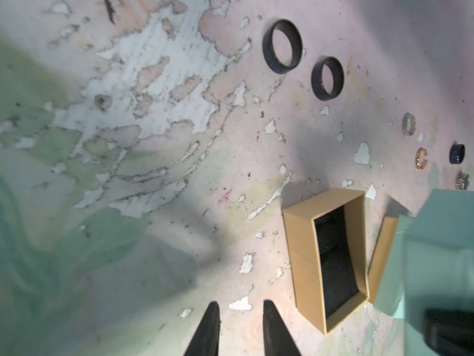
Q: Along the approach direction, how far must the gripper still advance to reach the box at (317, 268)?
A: 2.1 cm
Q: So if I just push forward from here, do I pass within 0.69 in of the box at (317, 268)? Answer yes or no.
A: No
